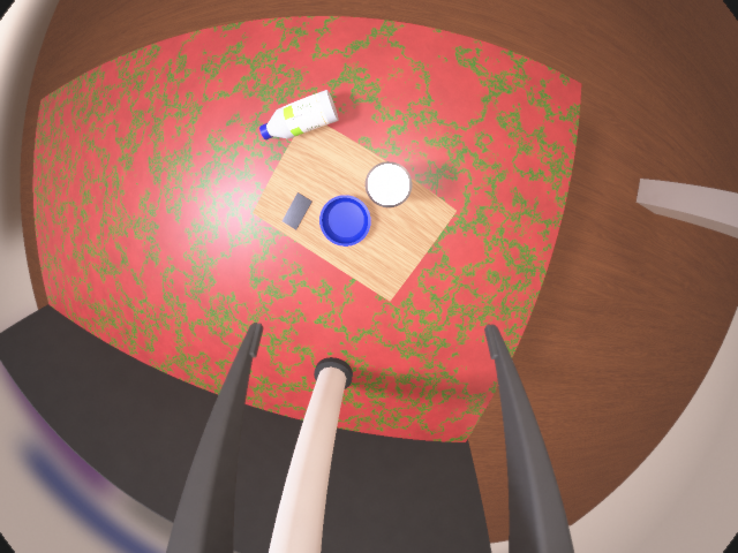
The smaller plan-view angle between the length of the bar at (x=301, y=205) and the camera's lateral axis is 58 degrees.
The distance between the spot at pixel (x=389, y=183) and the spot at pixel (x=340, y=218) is 16 cm.
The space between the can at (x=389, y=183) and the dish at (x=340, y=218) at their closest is 2 cm.
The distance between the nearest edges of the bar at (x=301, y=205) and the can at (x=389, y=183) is 11 cm.
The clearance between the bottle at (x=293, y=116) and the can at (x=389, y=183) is 11 cm.
